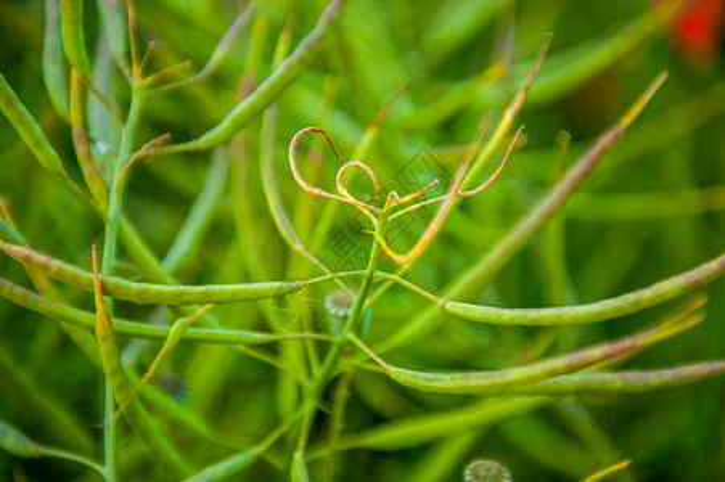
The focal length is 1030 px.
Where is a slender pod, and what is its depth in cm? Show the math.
Location: (532, 368)
Opposite edges: (391, 378), (700, 320)
Span in pixels = √((700 − 391)² + (378 − 320)²) = 314 px
True span ≈ 6.5 cm
Distance from the camera = focal length × true span / span in pixels = 1030 × 6.5 / 314 = 21.3 cm
